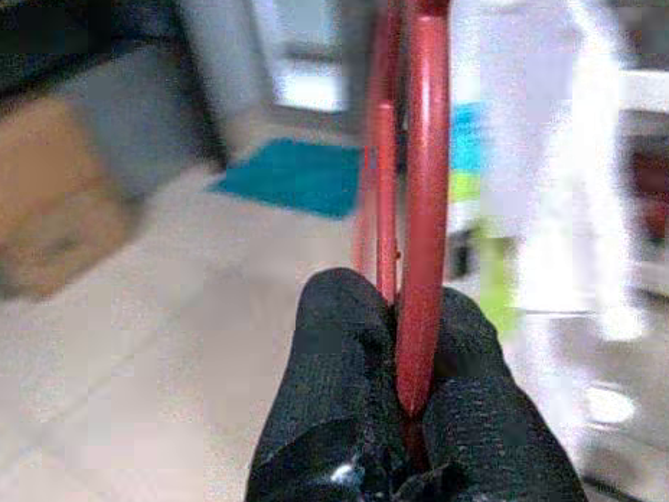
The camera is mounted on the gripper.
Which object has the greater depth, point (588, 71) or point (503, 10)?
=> point (503, 10)
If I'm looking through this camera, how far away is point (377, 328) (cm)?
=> 7.6
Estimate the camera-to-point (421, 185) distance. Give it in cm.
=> 6.6
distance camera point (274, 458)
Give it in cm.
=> 6.2
